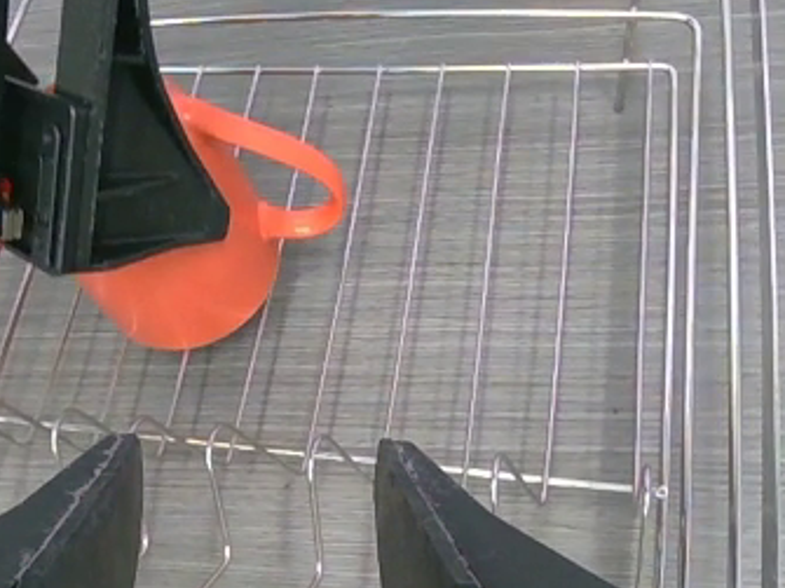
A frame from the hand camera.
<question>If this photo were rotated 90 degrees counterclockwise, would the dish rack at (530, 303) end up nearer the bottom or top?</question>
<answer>Top.</answer>
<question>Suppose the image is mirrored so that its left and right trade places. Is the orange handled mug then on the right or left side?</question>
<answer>Right.</answer>
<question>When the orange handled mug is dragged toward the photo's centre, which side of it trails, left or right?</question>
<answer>Left.</answer>
